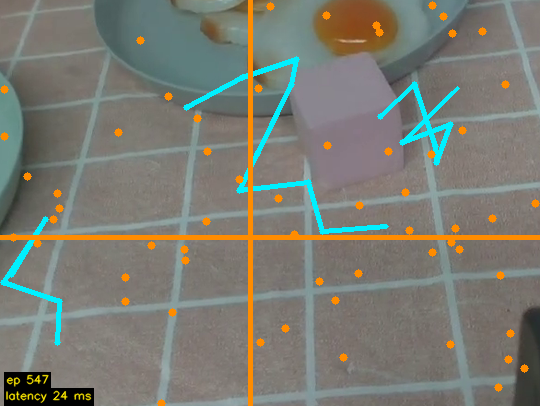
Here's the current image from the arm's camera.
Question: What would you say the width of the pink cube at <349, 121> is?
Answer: 1.5 inches

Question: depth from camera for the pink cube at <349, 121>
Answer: 11.7 inches

